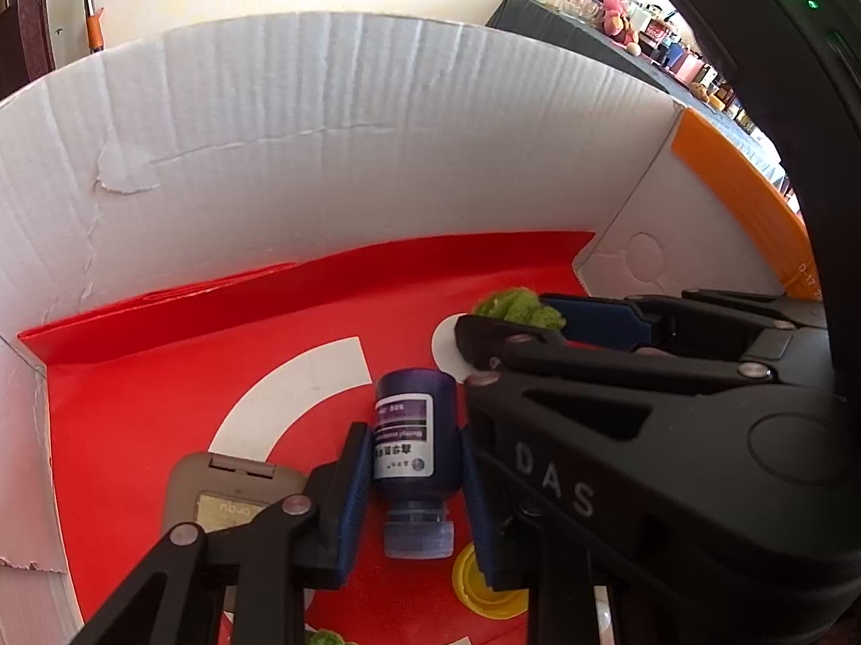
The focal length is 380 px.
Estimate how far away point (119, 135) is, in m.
0.061
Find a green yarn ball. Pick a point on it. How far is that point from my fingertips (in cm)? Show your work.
Where the fingertips would meet: pixel (414, 438), depth ≈ 13.1 cm
Green yarn ball: pixel (513, 305), depth ≈ 13.5 cm
Forward = object depth - fingertip depth = 13.5 - 13.1 = 0.4 cm
Right of the fingertips ≈ 3.6 cm
Down from the fingertips ≈ -4.7 cm
Total distance = √(forward² + right² + down²) = √(0.4² + 3.6² + (-4.7)²) = 5.9 cm
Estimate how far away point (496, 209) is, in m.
0.137
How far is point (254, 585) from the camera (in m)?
0.052
